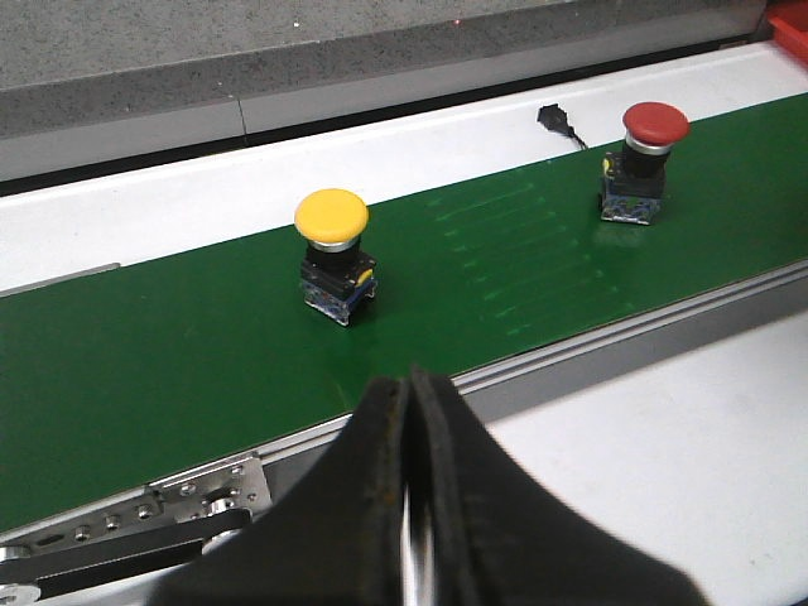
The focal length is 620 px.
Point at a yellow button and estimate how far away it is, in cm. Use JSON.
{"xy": [332, 215], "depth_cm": 30.6}
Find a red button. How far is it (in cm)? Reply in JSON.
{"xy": [652, 123], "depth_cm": 37.4}
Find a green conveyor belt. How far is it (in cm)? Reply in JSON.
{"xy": [147, 371], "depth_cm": 34.3}
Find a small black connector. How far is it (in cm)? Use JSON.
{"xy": [551, 114], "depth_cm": 60.0}
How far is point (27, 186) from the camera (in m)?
0.54
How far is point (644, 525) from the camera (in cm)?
35.9
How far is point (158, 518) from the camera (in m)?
0.31
